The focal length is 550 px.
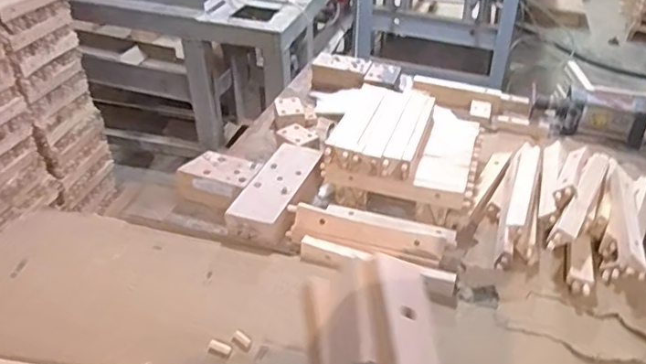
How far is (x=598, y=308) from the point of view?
79.4 centimetres

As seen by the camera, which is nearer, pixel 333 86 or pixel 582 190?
pixel 582 190

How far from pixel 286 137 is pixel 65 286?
0.480 m

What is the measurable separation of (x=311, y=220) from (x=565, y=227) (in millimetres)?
416

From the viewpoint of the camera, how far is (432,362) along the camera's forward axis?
0.347 metres

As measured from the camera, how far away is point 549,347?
736 mm

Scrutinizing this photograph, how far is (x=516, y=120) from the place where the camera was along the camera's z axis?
1.235m

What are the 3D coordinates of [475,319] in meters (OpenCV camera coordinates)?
(0.229, 0.206, 0.790)

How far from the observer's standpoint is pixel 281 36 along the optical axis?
6.565ft

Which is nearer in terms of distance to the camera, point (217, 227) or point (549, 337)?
point (549, 337)

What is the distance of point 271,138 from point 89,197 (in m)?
1.095

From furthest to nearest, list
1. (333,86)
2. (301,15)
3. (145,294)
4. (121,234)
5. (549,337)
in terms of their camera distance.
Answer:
(301,15) → (333,86) → (121,234) → (145,294) → (549,337)

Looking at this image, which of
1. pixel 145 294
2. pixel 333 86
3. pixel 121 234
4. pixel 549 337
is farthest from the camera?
pixel 333 86

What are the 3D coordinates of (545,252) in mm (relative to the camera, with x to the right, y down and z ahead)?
(388, 123, 904)

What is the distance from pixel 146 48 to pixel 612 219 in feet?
6.934

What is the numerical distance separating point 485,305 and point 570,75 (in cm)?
201.9

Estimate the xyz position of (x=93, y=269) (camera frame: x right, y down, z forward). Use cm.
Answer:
(-33.2, 13.0, 87.3)

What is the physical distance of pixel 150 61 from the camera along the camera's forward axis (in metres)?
2.437

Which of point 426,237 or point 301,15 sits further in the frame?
point 301,15

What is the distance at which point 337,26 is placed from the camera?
9.334 ft

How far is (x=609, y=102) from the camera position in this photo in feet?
3.868

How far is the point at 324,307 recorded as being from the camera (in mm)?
392

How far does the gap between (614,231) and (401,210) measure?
37.9cm
